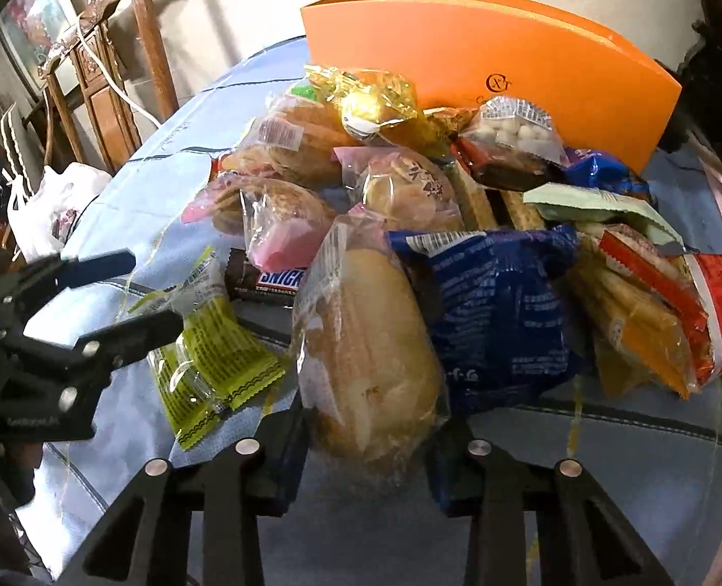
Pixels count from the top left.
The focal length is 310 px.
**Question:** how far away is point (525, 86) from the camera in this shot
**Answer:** Measured from the camera, point (525, 86) is 18.8 cm away.

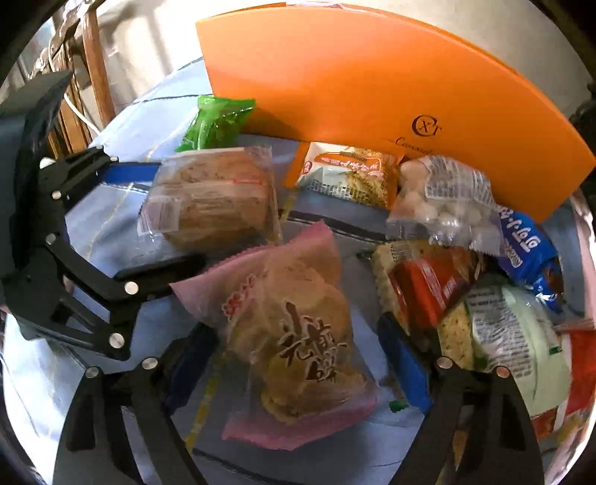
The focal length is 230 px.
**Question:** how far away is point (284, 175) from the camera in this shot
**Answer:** Measured from the camera, point (284, 175) is 14.8 cm away.

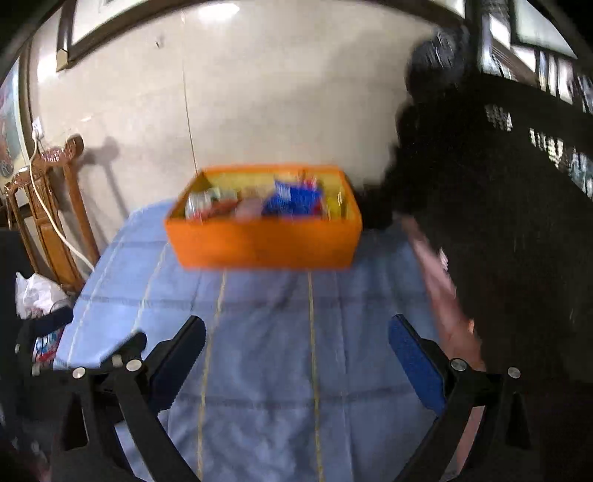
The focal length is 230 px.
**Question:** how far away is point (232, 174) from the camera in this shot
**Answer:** Measured from the camera, point (232, 174) is 49.7 cm away.

